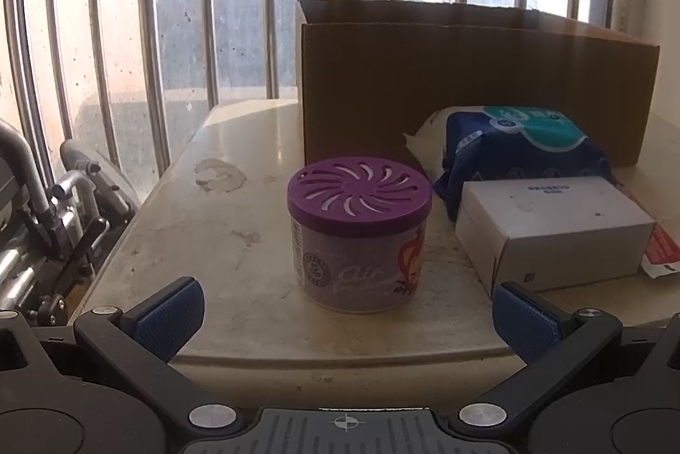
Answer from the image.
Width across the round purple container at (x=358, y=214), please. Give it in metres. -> 0.057
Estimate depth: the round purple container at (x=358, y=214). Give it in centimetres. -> 18.8
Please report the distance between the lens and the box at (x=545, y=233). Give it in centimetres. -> 19.7
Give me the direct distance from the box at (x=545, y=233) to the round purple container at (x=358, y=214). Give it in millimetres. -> 86
